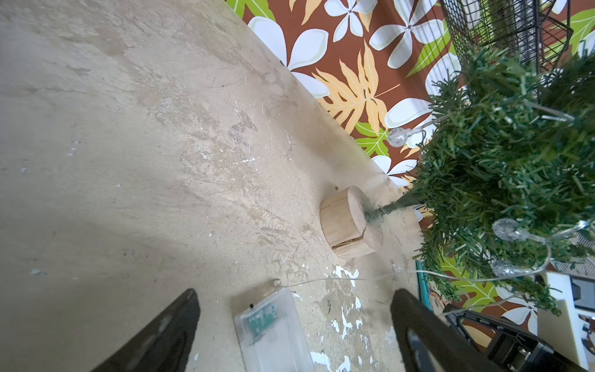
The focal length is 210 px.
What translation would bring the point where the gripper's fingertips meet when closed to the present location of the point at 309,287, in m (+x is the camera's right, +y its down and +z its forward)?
(0.014, 0.059, 0.138)

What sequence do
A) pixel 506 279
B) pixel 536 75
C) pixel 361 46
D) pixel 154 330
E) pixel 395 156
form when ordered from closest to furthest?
pixel 154 330, pixel 536 75, pixel 506 279, pixel 361 46, pixel 395 156

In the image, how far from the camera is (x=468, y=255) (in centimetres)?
22.5

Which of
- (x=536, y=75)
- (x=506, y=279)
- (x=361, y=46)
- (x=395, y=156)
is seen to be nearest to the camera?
(x=536, y=75)

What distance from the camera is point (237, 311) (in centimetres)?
16.6

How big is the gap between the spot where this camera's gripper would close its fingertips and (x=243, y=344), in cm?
9.3

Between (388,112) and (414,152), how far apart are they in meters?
0.20

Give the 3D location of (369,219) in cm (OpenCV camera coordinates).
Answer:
(10.8, 4.9, 30.6)

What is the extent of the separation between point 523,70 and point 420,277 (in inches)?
19.17

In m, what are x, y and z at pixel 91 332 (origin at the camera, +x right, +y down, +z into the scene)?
(-0.106, 0.072, 0.107)

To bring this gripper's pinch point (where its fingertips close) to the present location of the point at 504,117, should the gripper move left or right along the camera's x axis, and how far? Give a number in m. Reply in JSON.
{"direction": "right", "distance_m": 0.143}

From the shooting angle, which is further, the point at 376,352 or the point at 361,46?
the point at 361,46

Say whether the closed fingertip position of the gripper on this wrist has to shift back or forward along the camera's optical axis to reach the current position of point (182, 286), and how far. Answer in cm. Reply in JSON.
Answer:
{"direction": "forward", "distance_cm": 5.0}

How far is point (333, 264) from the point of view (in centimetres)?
28.5

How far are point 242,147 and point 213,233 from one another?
0.11 meters

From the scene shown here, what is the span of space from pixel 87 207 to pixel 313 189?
254mm

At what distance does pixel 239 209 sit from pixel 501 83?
0.775 ft

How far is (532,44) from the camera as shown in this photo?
1.348ft

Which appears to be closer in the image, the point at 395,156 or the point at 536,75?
the point at 536,75

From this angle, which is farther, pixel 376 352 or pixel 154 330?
pixel 376 352

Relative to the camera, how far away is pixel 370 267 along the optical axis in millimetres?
361

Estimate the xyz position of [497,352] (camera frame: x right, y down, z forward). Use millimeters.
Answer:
(231, 180, 238)

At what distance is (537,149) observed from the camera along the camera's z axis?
15.3 cm

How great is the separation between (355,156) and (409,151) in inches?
10.01

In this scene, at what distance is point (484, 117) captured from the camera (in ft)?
0.51

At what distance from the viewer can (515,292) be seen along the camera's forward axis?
0.22 meters

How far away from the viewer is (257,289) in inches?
7.36
